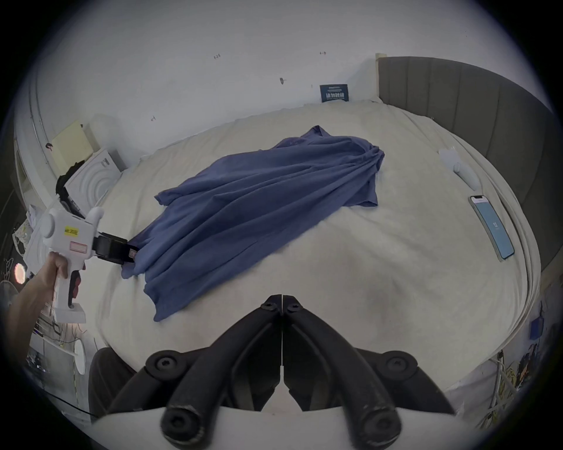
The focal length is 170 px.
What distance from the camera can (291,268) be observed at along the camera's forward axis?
0.628ft

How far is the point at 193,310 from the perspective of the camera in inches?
6.98

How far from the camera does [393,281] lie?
0.497 ft

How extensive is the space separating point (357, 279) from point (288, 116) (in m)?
0.69

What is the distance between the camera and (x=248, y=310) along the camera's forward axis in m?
0.17

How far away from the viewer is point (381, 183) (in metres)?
0.25

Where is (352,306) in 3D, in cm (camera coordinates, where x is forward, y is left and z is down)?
(14.9, -7.3, 8.3)

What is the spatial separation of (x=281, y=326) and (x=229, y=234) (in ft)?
0.54

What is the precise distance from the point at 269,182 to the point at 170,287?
0.722 feet

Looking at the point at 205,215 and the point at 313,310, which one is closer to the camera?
the point at 313,310

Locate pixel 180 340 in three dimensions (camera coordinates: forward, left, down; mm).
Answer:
(154, 130, 148)

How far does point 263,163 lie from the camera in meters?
0.30

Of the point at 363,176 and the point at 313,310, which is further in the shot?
the point at 363,176

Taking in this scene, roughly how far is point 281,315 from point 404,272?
157 millimetres

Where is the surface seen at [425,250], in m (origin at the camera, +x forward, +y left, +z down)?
(0.160, -0.185, 0.032)

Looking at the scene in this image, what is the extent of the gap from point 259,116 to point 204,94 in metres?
0.48

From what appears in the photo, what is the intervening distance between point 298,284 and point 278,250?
52mm

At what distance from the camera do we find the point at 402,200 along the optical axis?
215 mm

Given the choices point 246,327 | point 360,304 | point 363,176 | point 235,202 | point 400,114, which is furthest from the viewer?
point 400,114

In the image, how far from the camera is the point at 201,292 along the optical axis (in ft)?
0.62

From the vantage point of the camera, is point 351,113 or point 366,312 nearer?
point 366,312

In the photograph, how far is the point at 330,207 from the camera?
234 millimetres

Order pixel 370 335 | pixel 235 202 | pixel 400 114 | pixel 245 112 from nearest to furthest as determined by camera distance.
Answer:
1. pixel 370 335
2. pixel 235 202
3. pixel 400 114
4. pixel 245 112
